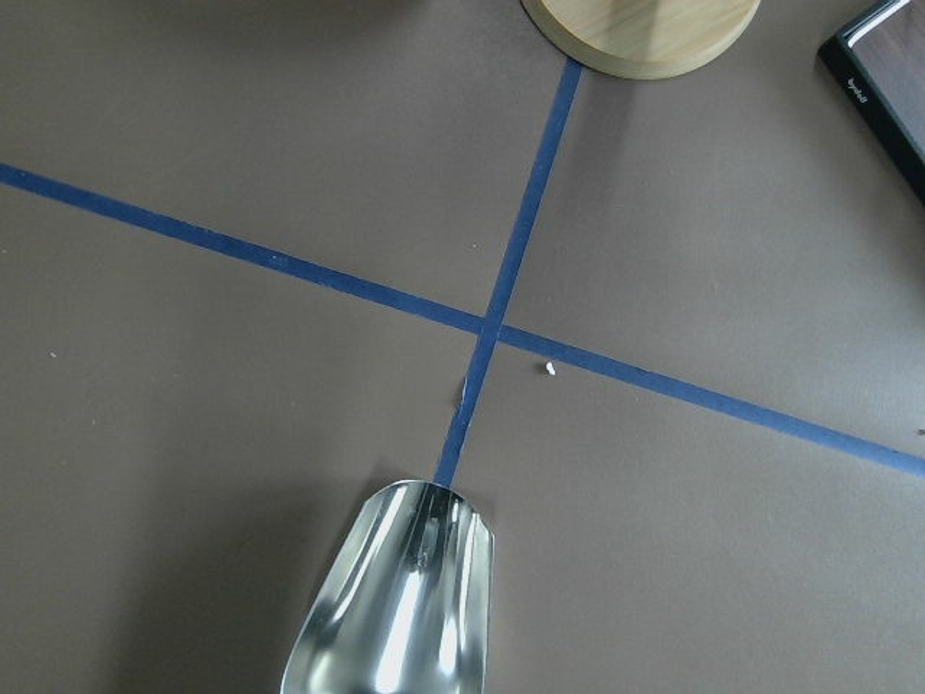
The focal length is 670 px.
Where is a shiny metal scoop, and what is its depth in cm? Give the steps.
Location: (396, 622)
Opposite edges: (321, 587), (489, 587)
Size in the image = 489 - 321 = 168 px
Actual size ~ 8.7 cm
Distance from the camera = focal length * actual size / size in the image = 670 * 8.7 / 168 = 34.7 cm
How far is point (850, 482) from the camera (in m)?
0.380
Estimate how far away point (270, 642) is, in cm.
35.3
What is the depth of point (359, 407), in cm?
36.0
